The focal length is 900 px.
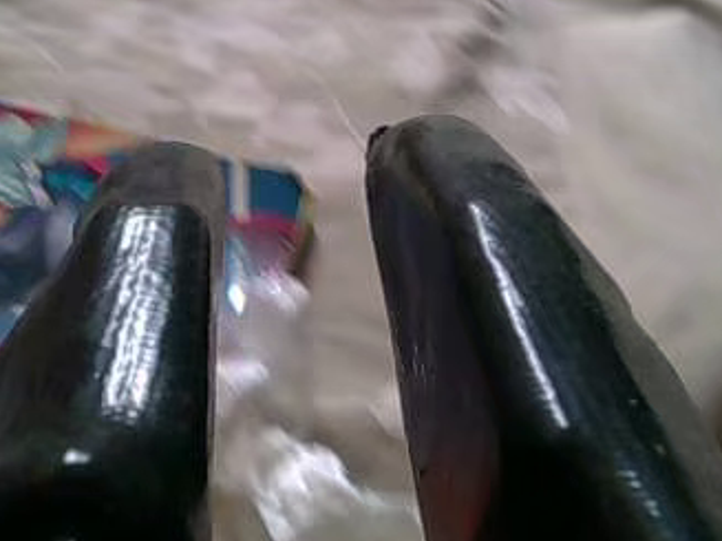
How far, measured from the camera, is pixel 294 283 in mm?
241

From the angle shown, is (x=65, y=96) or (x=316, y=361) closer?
(x=316, y=361)

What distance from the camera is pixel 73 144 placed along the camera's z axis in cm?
27.6

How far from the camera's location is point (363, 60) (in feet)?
1.067

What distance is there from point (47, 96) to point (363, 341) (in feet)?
0.479

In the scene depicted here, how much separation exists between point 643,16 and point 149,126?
0.196 m

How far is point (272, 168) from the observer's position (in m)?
0.272

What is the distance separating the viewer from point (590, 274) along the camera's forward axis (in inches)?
2.76

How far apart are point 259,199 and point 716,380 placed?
136 millimetres

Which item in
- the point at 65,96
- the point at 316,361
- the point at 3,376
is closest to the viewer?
the point at 3,376

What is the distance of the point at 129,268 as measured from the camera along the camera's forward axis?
0.066 m

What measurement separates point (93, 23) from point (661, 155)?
0.212m

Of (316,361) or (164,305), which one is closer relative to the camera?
(164,305)

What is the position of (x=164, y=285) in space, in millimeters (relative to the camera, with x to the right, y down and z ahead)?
(-15, 1, 66)

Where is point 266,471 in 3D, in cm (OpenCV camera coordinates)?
(-2.4, 4.9, 21.9)

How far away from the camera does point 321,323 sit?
0.258 meters

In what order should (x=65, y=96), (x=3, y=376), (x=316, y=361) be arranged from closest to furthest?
1. (x=3, y=376)
2. (x=316, y=361)
3. (x=65, y=96)

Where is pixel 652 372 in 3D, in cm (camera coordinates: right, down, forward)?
(2.1, 0.7, 6.6)

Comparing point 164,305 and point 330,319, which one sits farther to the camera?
point 330,319

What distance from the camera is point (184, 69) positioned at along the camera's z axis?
317 mm

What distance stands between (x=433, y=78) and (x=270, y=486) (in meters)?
0.169

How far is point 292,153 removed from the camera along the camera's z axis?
11.71 inches

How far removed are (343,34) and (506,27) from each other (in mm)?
63
